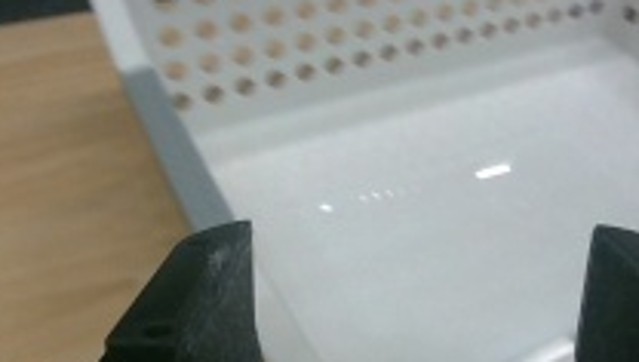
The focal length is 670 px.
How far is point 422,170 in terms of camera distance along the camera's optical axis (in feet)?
1.011

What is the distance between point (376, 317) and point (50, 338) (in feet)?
0.389

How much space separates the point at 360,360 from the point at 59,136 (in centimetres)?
18.1

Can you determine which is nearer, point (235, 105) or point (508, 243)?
point (508, 243)

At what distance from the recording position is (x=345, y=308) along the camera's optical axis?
251 millimetres

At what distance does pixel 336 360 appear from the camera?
0.235 metres

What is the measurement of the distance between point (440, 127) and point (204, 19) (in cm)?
12.2

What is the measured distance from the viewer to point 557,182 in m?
0.306

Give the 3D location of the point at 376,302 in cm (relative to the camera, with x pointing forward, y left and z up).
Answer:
(25.3, -2.2, -4.7)

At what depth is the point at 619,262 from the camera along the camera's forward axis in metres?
0.090

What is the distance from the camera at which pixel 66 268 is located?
26.4 centimetres

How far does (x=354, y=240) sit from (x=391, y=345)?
0.170 ft

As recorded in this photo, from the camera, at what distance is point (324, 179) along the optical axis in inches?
11.84

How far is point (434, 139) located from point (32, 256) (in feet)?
0.606

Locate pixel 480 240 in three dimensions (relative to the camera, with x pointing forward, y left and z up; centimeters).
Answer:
(27.8, -6.8, -2.5)

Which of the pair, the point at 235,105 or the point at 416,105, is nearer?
the point at 235,105

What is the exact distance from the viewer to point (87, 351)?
9.32 inches

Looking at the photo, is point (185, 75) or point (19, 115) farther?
point (19, 115)

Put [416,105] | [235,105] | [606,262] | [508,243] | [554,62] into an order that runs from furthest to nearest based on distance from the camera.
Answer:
[554,62]
[416,105]
[235,105]
[508,243]
[606,262]

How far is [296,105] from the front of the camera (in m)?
0.324

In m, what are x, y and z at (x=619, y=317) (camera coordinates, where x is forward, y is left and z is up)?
(0.089, -0.042, -0.019)

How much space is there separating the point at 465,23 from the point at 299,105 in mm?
97

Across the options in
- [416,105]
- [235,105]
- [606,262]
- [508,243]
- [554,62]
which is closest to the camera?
[606,262]
